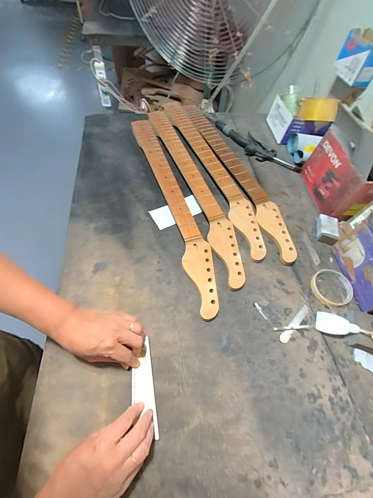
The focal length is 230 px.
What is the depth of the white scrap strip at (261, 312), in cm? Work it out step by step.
Edge pixels: (255, 302), (266, 320)
Physical span parallel to the image plane ≈ 4.4 cm
Span in pixels = √((266 − 255)² + (320 − 302)²) = 21 px
Distance = focal length × physical span ÷ span in pixels = 230 × 4.4 ÷ 21 = 48.2 cm
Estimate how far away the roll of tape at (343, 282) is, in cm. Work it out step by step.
Edge pixels: (310, 288), (352, 288)
Physical span parallel to the image plane ≈ 9.4 cm
Span in pixels = 352 − 310 = 42 px
Distance = focal length × physical span ÷ span in pixels = 230 × 9.4 ÷ 42 = 51.5 cm
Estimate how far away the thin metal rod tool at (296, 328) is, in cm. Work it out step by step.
Edge pixels: (273, 329), (314, 326)
Physical span parallel to the image plane ≈ 8.3 cm
Span in pixels = √((314 − 273)² + (329 − 326)²) = 41 px
Distance = focal length × physical span ÷ span in pixels = 230 × 8.3 ÷ 41 = 46.6 cm
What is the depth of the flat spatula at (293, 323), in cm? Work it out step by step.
Edge pixels: (307, 305), (281, 342)
Physical span parallel to the image plane ≈ 9.3 cm
Span in pixels = √((307 − 281)² + (342 − 305)²) = 45 px
Distance = focal length × physical span ÷ span in pixels = 230 × 9.3 ÷ 45 = 47.5 cm
